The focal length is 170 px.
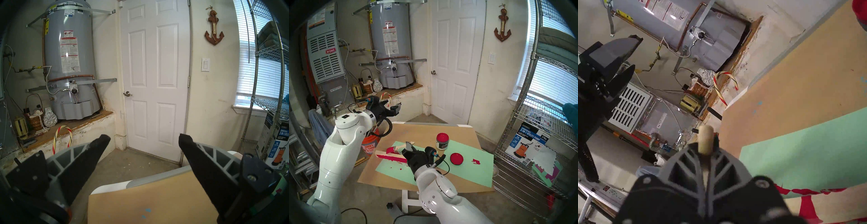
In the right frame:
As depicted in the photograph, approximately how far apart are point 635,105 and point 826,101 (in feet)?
4.194

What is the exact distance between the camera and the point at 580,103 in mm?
166

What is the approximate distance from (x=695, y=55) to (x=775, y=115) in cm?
146.6

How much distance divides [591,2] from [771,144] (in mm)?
2502

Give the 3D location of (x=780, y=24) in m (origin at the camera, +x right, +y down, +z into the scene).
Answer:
(0.562, -0.818, 1.491)

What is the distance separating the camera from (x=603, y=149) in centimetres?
126.6

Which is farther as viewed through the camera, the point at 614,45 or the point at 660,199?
the point at 614,45

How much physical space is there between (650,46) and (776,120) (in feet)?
6.406

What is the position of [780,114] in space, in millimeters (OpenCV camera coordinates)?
(101, 4, 289)

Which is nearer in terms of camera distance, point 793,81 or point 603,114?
point 603,114

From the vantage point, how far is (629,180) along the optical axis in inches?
49.11

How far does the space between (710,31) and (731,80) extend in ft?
1.625

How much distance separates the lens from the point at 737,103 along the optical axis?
1.523 ft

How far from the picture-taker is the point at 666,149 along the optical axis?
1464 millimetres

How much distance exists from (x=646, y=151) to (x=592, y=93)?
1.684 metres

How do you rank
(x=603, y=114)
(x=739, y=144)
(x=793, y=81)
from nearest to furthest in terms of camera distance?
(x=603, y=114)
(x=793, y=81)
(x=739, y=144)

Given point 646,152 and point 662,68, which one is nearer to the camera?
point 646,152

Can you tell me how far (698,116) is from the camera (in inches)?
58.03

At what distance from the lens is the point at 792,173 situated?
8.12 inches

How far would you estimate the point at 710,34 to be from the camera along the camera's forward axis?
56.00 inches

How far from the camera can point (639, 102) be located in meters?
1.211

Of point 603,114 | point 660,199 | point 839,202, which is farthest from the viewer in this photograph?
point 603,114

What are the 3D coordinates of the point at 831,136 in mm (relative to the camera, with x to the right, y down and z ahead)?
(127, 28, 189)
